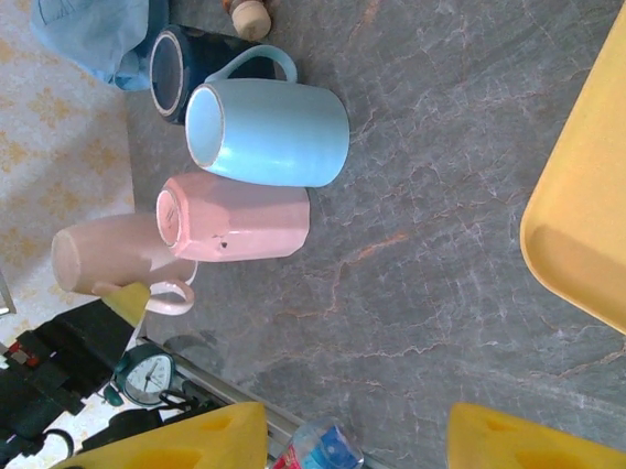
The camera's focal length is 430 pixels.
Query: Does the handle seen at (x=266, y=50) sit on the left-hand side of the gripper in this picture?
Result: Yes
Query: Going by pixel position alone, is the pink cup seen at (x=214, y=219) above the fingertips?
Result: Yes
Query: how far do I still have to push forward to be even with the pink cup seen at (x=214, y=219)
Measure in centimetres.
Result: Roughly 24.3 cm
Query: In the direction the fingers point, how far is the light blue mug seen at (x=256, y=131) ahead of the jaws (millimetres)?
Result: Roughly 233 mm
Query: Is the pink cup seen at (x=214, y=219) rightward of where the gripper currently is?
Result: No
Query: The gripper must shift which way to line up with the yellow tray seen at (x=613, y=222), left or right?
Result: Right
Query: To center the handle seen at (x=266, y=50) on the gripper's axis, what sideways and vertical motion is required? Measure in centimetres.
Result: Left 7.5 cm, up 7.4 cm
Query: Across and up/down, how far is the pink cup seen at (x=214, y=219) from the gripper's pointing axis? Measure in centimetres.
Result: Left 11.0 cm, down 4.4 cm
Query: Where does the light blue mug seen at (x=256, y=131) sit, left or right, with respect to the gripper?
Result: Left
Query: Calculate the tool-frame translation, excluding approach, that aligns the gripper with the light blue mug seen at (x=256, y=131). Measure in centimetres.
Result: Left 6.9 cm, up 2.4 cm
